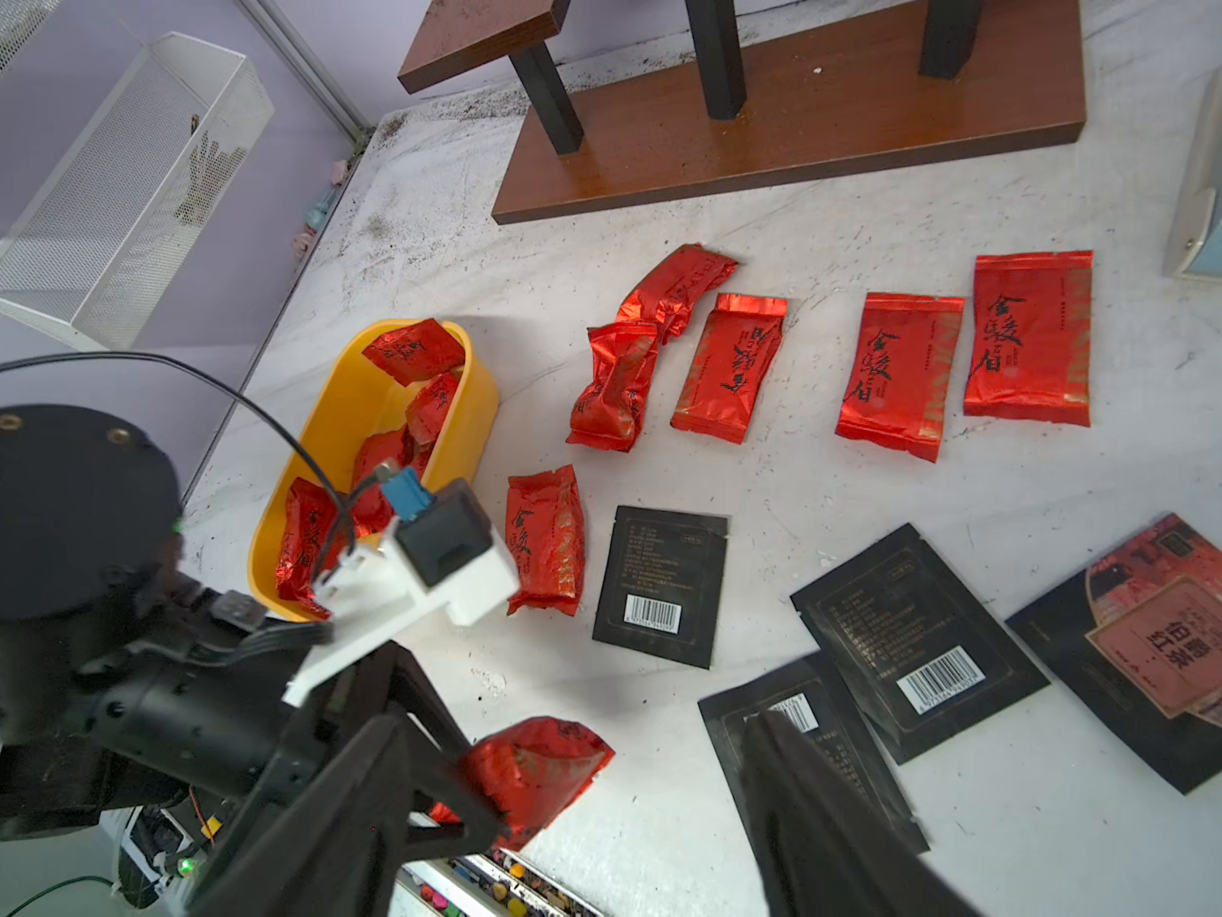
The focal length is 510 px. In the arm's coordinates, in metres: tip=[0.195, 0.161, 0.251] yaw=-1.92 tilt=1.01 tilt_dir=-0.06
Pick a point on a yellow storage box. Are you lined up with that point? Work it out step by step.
Yellow storage box: at (477, 398)
Spot straight below the gripper: (750, 738)
Gap right in the image ≈ -0.173 m
Gap up in the image ≈ 0.227 m
Image right, in the arm's axes = (cos(yaw), sin(yaw)) = (cos(-1.92), sin(-1.92)) = (-0.342, -0.940)
Image up, in the arm's axes = (-sin(yaw), cos(yaw)) = (0.940, -0.342)
Move = gap right × image right + gap up × image up = -0.173 × (-0.342, -0.940) + 0.227 × (0.940, -0.342) = (0.273, 0.085) m
New position = tip + move = (0.195, 0.161) + (0.273, 0.085) = (0.468, 0.246) m
Length of the move = √(0.273² + 0.085²) = 0.286 m
Lined up (within 0.02 m)? 0.286 ≥ 0.02, so no
